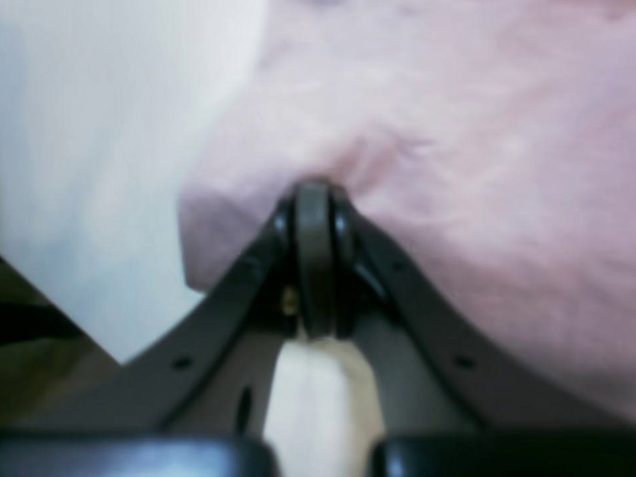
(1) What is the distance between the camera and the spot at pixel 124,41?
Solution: The camera is 19.3 cm from the spot at pixel 124,41.
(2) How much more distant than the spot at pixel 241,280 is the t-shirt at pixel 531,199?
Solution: It's 4.8 cm farther away.
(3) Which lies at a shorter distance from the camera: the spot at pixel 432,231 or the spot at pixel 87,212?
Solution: Looks like the spot at pixel 432,231.
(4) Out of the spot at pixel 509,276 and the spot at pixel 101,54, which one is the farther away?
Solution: Looks like the spot at pixel 101,54.
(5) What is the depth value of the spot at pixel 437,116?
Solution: Roughly 14.1 cm from the viewpoint.
